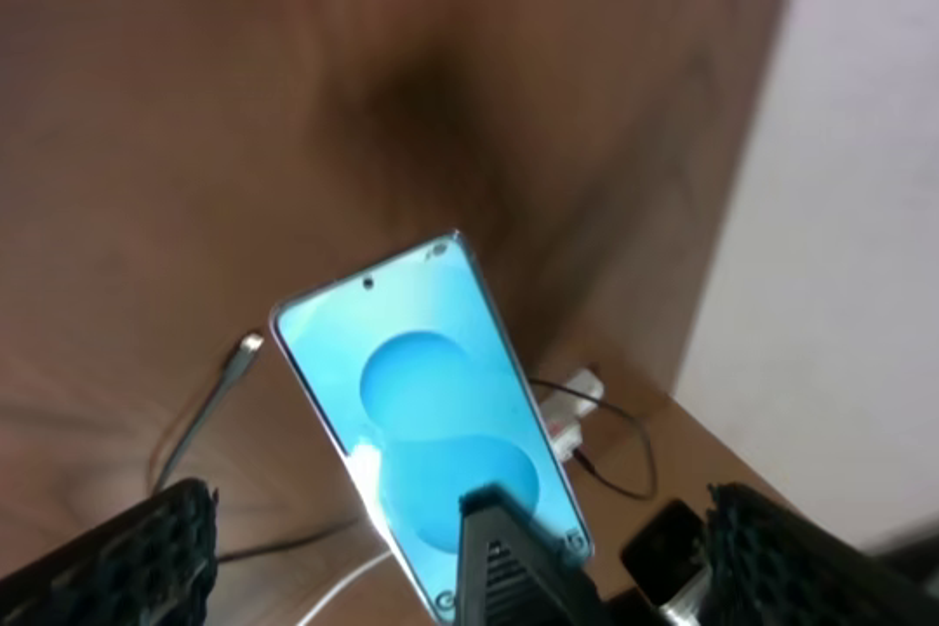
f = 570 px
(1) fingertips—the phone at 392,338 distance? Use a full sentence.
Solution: The straight-line distance between the gripper tips and the phone at 392,338 is 9.5 centimetres.
